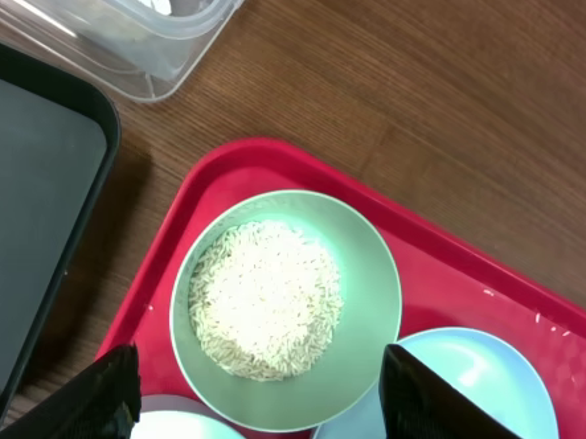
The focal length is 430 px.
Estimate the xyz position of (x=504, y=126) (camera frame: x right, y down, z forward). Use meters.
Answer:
(0.150, -0.067, 0.314)

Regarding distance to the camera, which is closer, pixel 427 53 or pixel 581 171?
pixel 427 53

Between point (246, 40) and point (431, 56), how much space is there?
0.13 m

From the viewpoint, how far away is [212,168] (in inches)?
9.29

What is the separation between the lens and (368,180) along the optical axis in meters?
0.28

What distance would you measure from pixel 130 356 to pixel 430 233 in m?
0.22

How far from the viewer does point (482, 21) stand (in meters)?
0.31

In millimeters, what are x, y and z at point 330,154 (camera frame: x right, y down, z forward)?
(23, -41, 272)

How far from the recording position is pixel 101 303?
0.23 m

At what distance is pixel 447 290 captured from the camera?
0.30m

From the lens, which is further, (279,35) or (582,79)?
(582,79)

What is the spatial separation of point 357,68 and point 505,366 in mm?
222

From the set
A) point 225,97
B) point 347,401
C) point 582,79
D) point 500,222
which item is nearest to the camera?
point 347,401

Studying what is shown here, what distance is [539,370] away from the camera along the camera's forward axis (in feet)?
1.06

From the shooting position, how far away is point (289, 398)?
0.23 metres

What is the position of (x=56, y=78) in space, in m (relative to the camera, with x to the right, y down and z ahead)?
(-0.110, -0.066, 0.191)

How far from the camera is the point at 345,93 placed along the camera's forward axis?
275mm

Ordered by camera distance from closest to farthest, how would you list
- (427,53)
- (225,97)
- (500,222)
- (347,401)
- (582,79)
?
(347,401), (225,97), (427,53), (500,222), (582,79)

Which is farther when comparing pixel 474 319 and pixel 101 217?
pixel 474 319

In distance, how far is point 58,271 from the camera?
216 mm

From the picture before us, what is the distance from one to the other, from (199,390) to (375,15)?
0.25 metres

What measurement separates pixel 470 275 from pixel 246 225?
16.2 centimetres

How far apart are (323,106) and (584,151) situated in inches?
8.41
